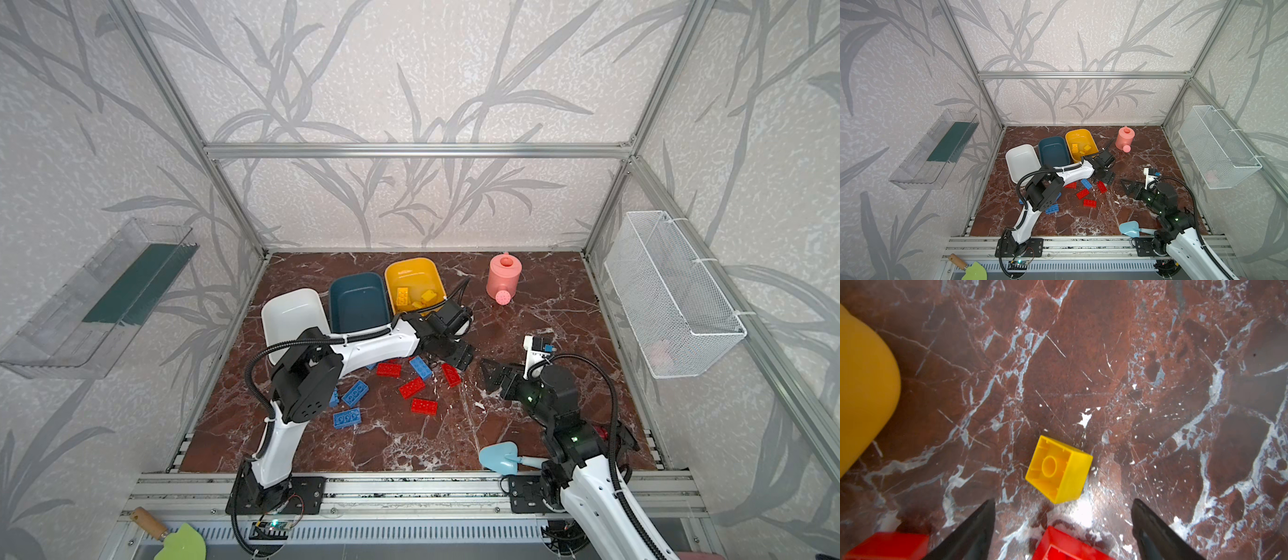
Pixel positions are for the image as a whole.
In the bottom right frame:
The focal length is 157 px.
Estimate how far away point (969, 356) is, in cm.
11.6
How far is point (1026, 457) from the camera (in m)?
0.12
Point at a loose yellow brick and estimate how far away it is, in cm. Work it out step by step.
Location: (1059, 469)
Edge pixels: (1030, 462), (1084, 483)
Size in pixels = √((1084 − 1030)² + (483 − 462)²) = 58 px
True size ≈ 4.1 cm
Distance = focal length × true size / size in pixels = 157 × 4.1 / 58 = 11.1 cm
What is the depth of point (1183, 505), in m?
0.14
